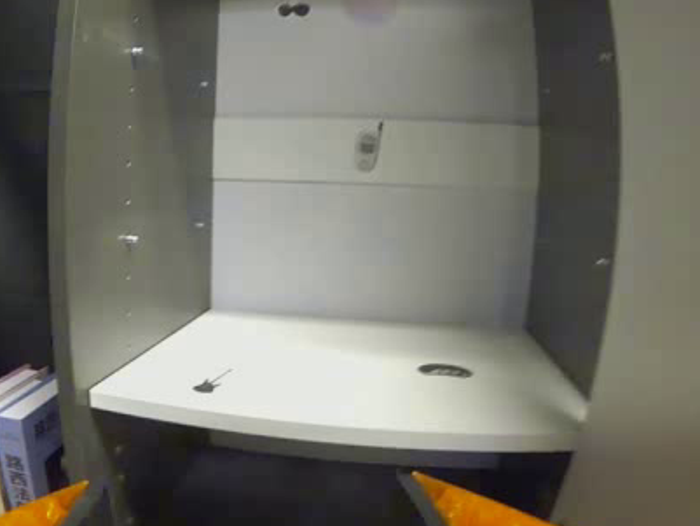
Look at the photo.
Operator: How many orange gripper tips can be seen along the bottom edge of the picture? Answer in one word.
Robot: Two
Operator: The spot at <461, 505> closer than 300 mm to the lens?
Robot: Yes.
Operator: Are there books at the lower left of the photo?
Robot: Yes, some books are visible at the lower left.
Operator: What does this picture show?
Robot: It shows an open grey cabinet with a white shelf and a pale back, a few small flat dark shapes and a phone-shaped picture on its surfaces, and orange gripper tips at the bottom edge.
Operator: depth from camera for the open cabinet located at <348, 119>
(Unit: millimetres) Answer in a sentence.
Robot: The camera is separated from the open cabinet located at <348, 119> by 579 mm.
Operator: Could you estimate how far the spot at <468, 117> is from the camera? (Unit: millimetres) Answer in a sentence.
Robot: The spot at <468, 117> appears at a camera distance of 568 mm.
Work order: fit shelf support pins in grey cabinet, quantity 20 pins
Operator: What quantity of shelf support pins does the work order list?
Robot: 20 pins
